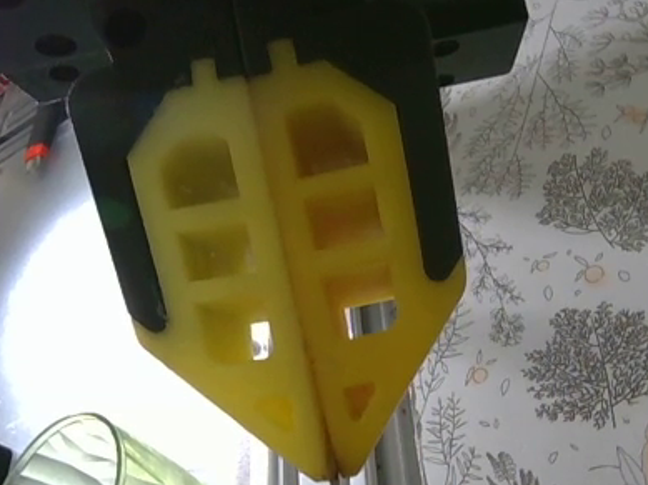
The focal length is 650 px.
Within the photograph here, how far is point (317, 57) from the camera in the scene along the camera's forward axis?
0.289 feet

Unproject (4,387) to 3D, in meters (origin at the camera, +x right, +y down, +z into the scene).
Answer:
(-0.268, 0.121, 0.537)

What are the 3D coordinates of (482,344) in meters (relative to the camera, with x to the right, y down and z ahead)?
(0.078, 0.050, 0.318)

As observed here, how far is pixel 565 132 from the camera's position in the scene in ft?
1.198

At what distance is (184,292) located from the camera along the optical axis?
9.5 centimetres

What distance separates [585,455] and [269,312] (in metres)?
0.218

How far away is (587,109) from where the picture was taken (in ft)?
1.202

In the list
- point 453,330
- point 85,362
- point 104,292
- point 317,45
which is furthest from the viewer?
point 104,292

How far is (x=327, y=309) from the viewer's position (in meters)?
0.095

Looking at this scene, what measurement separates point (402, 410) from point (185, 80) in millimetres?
258

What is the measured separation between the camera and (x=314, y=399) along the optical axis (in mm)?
96

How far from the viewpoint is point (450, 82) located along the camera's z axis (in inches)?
5.70

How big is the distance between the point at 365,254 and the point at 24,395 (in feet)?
1.644

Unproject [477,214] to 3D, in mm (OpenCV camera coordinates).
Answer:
(86, -16, 367)

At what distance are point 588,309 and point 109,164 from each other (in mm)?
259

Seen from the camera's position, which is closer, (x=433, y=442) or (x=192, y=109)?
(x=192, y=109)

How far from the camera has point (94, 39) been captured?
0.109m

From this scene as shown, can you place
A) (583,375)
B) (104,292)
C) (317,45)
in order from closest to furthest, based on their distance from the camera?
(317,45), (583,375), (104,292)

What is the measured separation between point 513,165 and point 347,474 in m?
0.304

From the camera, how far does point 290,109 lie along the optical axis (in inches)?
3.56

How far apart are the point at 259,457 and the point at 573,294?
184 mm

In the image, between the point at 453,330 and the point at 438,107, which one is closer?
the point at 438,107

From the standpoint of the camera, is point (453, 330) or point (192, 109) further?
point (453, 330)
